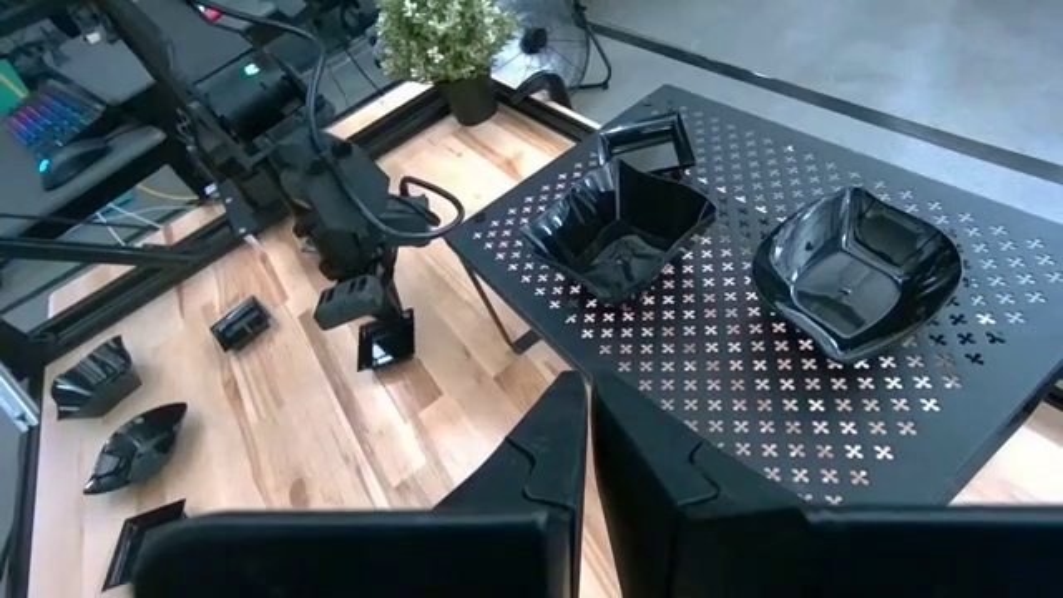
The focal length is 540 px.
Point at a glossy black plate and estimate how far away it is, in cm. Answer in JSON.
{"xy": [857, 268], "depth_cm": 27.1}
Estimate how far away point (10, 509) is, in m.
0.557
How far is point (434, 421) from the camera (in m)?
0.486
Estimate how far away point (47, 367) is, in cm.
70.4
